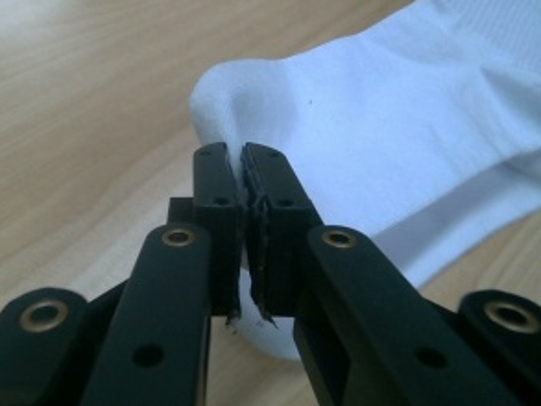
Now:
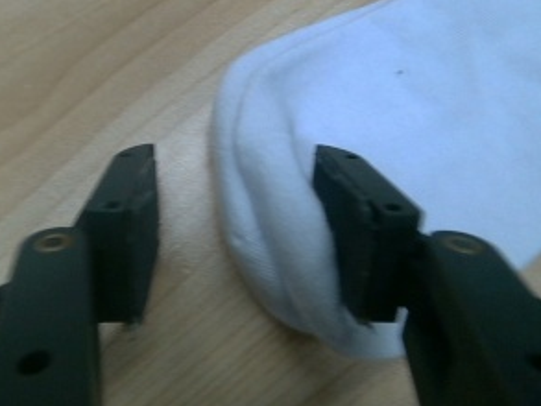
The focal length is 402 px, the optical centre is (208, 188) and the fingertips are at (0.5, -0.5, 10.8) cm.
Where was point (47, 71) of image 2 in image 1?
[96, 183]
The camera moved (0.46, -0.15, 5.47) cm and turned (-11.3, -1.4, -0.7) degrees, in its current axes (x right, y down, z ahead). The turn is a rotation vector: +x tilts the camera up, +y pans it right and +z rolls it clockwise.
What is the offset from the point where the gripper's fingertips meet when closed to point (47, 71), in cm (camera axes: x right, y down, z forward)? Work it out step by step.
In image 1: (96, 183)
Lens distortion: small
Without the rotation = (96, 183) rotated by (11.3, 1.4, 0.7) degrees = (105, 101)
Disparity in x = 105 − 47 = 58 px
Pixels from centre = 105 − 208 = -103 px
Depth = (focal length × move right − pixels from centre × move ahead) / disparity = (402 × 0.46 − (-103) × 5.47) / 58 = (184.92 − (-563.41)) / 58 = 748.33 / 58 = 12.9 cm
Right of the camera = (x − centre x) × depth / focal length = (47 − 208) × 12.9 / 402 = -5.2 cm
Down from the camera = (y − centre y) × depth / focal length = (71 − 188) × 12.9 / 402 = -3.8 cm
Offset = (right, down, depth) − fingertips = (-5.2, -3.8, 12.9) − (0.5, -0.5, 10.8) = (-5.7, -3.3, 2.1) cm
Would the fingertips close on that exact spot? no
